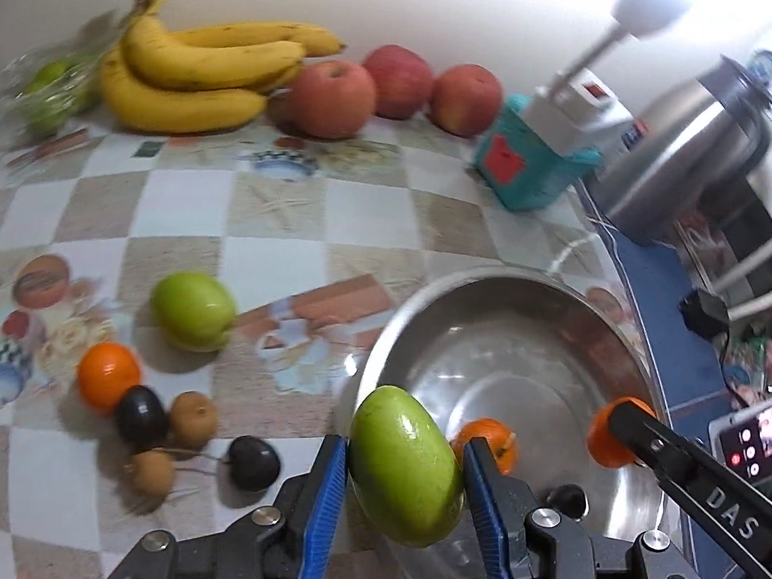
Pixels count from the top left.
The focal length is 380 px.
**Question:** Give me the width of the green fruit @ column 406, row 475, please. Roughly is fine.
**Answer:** The green fruit @ column 406, row 475: about 0.03 metres.

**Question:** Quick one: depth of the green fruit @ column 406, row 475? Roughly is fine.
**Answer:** Around 0.11 metres.

